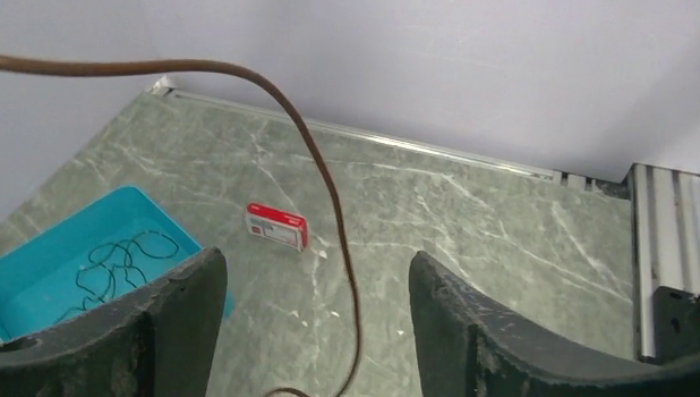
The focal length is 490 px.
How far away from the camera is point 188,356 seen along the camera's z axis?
4.13 inches

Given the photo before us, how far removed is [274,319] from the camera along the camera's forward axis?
0.487 m

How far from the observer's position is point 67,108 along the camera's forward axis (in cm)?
63.4

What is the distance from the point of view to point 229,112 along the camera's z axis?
71.5cm

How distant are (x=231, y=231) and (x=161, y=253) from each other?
0.080 metres

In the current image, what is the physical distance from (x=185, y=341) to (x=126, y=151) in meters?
0.628

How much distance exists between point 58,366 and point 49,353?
0.43 inches

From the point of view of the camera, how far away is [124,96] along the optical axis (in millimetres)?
725

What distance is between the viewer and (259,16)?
65.9 centimetres

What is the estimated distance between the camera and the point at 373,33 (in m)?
0.620

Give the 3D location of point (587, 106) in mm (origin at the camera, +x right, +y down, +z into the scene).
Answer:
(285, -111, 594)

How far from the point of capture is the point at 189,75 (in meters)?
0.775

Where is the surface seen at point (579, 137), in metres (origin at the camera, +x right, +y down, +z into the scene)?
(0.291, -0.077, 0.627)

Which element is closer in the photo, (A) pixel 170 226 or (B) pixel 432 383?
(B) pixel 432 383

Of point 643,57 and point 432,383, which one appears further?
point 643,57

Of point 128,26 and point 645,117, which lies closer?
point 645,117

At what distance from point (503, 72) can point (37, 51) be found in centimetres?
56.2
